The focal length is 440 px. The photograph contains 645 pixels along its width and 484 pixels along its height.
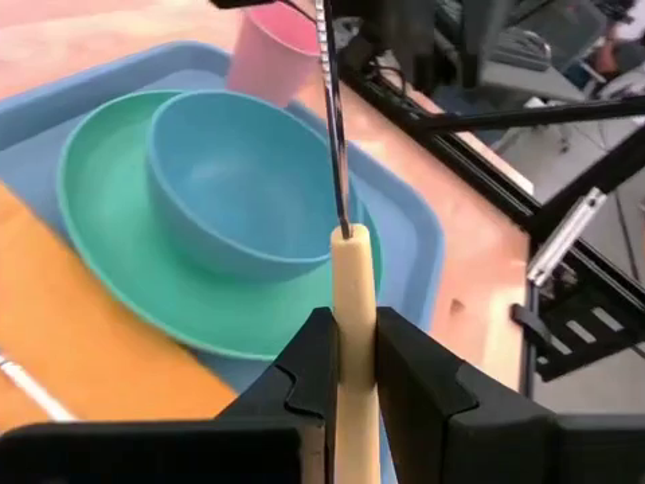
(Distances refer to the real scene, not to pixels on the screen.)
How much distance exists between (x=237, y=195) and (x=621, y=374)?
9.698 ft

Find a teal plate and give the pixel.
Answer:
(105, 221)

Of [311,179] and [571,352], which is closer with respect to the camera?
[311,179]

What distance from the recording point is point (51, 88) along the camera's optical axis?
0.32 metres

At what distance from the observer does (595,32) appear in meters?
2.08

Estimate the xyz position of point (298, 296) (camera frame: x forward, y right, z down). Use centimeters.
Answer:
(34.0, -1.9, 4.3)

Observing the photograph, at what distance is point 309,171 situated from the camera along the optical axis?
353mm

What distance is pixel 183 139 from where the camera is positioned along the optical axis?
0.30 m

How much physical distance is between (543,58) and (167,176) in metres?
1.22

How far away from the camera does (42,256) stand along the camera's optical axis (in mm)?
253

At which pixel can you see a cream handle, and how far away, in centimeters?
[354,291], 9.6 centimeters

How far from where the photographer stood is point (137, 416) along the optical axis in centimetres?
23.1

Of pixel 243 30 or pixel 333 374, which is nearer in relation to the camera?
pixel 333 374

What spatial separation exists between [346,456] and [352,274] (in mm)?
41

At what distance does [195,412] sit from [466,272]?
1.222ft

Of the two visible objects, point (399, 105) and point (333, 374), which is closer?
point (333, 374)

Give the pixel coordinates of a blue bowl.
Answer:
[233, 182]

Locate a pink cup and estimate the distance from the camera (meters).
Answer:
(272, 61), 0.386 meters

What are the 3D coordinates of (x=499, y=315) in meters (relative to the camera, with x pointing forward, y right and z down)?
(0.501, 0.201, 0.084)

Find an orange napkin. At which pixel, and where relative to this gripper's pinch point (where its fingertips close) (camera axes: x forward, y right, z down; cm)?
[77,335], offset (12.9, -14.5, 3.2)

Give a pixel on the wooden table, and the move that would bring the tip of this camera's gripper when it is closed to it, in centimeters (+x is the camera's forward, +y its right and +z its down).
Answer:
(481, 291), offset (40.3, 17.9, 3.7)

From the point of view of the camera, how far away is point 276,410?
0.06 metres

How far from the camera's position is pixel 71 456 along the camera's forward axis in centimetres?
3.5
